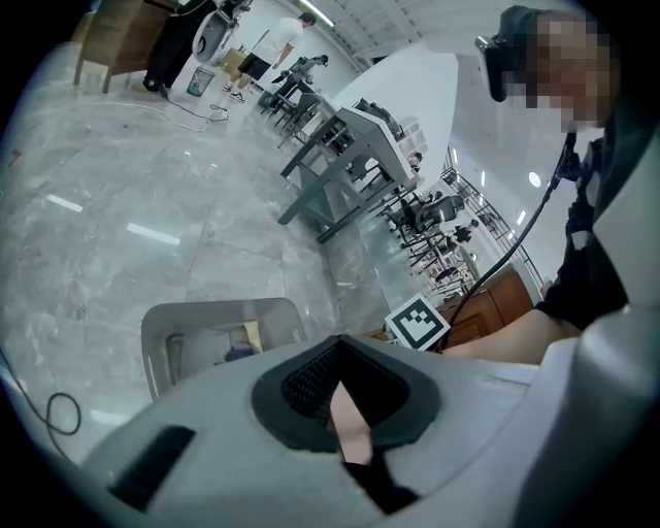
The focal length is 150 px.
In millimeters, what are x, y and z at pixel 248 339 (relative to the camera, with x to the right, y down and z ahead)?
(-305, 289, 468)

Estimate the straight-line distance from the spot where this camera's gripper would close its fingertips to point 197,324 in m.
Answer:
0.49

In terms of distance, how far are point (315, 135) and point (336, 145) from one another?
1.27 metres

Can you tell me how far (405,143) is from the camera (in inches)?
116.69

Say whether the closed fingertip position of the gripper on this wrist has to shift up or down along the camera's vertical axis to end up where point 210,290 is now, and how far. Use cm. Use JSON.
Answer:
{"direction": "down", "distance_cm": 6.1}

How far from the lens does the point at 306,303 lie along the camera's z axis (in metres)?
0.78

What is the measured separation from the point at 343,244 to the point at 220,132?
1.36 meters

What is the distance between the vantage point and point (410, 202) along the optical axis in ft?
7.11

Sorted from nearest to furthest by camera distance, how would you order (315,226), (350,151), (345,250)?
(350,151)
(345,250)
(315,226)

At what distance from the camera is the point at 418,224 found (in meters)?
2.10

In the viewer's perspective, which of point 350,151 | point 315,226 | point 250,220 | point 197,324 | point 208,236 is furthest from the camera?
point 315,226

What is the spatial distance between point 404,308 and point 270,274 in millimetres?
638

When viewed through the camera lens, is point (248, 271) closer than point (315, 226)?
Yes

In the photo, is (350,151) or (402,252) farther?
(402,252)

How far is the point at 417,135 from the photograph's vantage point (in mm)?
2817

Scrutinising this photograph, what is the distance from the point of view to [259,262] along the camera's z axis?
0.68m

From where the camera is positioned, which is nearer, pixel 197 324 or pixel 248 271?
pixel 197 324

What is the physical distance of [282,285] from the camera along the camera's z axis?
2.357ft

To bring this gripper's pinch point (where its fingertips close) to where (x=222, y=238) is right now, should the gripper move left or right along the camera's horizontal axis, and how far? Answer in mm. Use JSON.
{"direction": "left", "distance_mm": 494}

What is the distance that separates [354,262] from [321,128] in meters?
1.07

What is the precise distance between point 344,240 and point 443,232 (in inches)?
68.03

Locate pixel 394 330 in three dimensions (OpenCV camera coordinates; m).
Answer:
(0.078, 0.095, 0.186)

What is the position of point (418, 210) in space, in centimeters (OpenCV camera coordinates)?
(121.1, -68.6, 206.1)

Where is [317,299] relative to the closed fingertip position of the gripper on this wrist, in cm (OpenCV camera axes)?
(-10.7, 17.9, 73.5)

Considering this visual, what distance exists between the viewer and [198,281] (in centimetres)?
43.7

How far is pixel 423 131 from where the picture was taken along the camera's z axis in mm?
2745

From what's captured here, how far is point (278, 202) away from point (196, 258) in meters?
0.70
